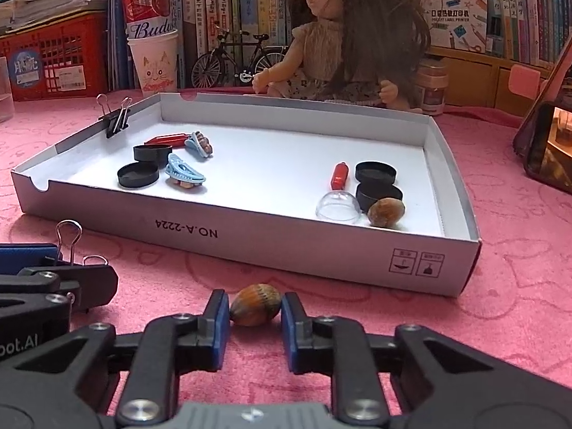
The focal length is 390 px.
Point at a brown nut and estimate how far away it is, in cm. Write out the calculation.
Location: (256, 303)
Opposite edges: (253, 284), (258, 326)
Size in pixels = √((258 - 253)² + (326 - 284)²) = 42 px
Actual size ≈ 1.8 cm
Distance from the camera = focal length × actual size / size in pixels = 390 × 1.8 / 42 = 16.7 cm
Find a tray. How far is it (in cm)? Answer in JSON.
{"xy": [309, 243], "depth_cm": 18.8}
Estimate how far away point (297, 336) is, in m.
0.105
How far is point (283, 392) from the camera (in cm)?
14.0
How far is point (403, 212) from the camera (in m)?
0.233
